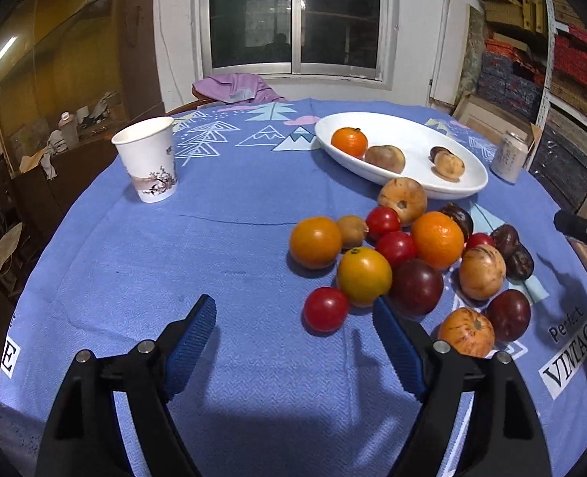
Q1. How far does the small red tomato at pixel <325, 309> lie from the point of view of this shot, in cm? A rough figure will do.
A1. 13 cm

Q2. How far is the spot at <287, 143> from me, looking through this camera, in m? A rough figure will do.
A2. 0.35 m

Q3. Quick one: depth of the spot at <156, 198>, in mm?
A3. 239 mm

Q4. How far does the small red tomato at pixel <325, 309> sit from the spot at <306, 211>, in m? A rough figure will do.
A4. 0.12 m

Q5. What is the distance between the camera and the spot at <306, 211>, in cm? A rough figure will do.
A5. 23 cm

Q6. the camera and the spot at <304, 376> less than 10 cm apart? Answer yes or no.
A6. no

